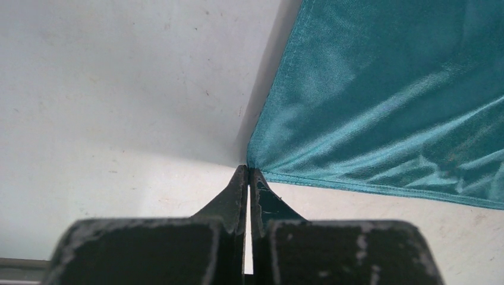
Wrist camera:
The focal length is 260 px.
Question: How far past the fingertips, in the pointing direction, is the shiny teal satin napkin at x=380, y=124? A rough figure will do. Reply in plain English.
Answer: The shiny teal satin napkin is 1 in ahead.

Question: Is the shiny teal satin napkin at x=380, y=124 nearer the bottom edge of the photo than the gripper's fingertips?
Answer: No.

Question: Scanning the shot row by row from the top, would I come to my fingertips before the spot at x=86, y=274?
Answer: Yes.

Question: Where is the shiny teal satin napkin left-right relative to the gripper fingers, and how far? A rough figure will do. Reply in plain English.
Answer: 3 in right, more or less.

